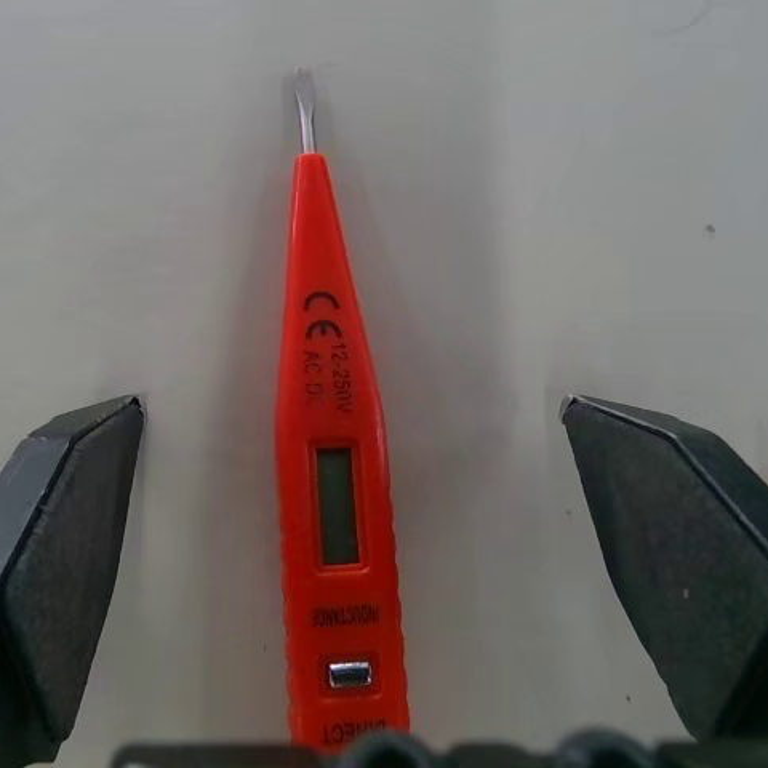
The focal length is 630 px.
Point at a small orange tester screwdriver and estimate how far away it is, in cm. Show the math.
Position in the image: (335, 482)
Edge pixels: (278, 412), (382, 407)
Span in pixels = sqrt((382 - 278)^2 + (412 - 407)^2) = 104 px
Real span ≈ 1.6 cm
Depth = focal length * real span / span in pixels = 630 * 1.6 / 104 = 9.7 cm
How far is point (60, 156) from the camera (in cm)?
10.8
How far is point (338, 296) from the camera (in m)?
0.10
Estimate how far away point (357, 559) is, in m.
0.09
